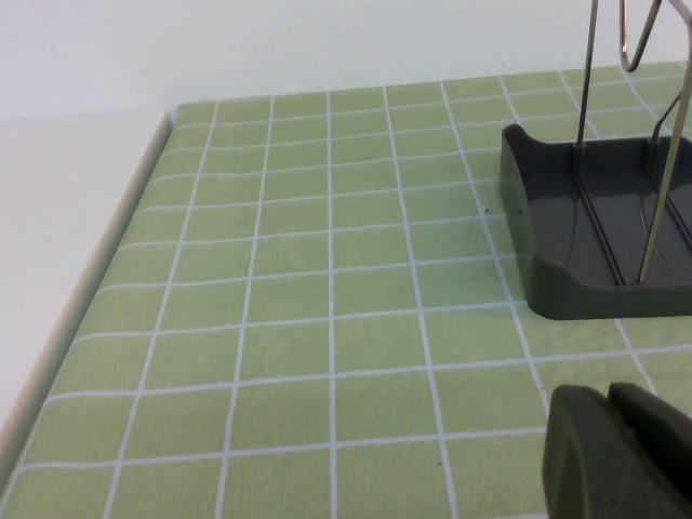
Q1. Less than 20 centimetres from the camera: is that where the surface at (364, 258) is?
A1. nope

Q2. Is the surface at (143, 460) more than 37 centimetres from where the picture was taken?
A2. nope

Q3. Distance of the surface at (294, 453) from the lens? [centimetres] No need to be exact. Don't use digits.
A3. twenty-nine centimetres

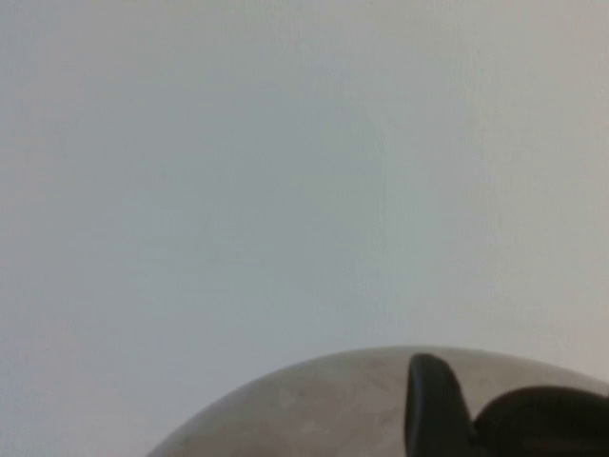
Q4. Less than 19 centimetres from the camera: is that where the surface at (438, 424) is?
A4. yep

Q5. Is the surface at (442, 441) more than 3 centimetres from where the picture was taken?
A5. yep

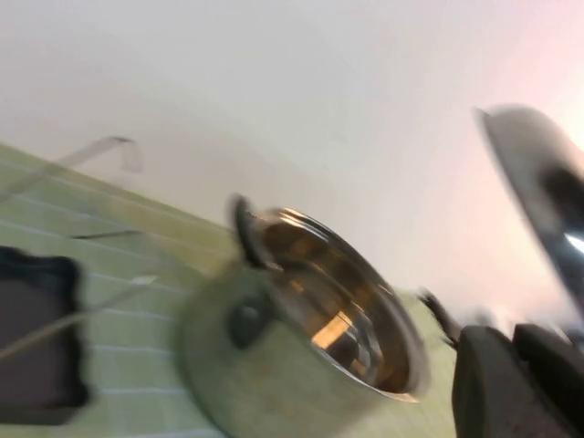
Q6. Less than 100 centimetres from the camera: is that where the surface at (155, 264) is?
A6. yep

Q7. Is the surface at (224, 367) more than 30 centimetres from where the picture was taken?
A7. yep

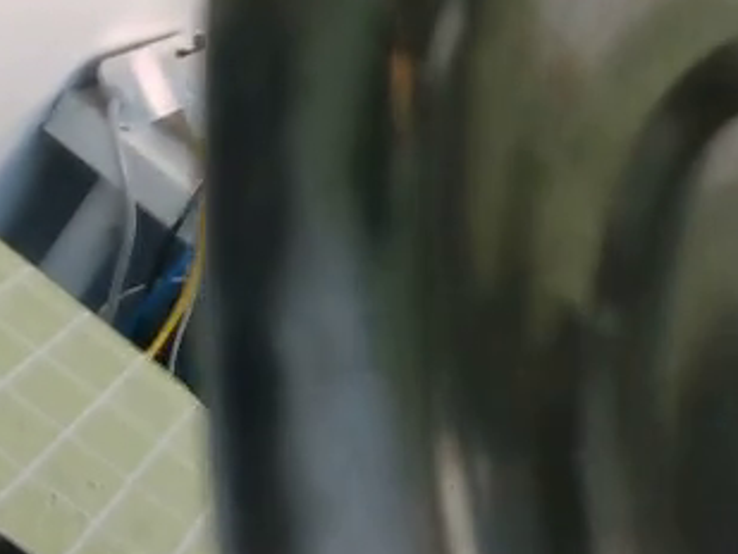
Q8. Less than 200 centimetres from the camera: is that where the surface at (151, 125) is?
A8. yep

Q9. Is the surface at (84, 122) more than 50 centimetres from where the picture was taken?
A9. yep

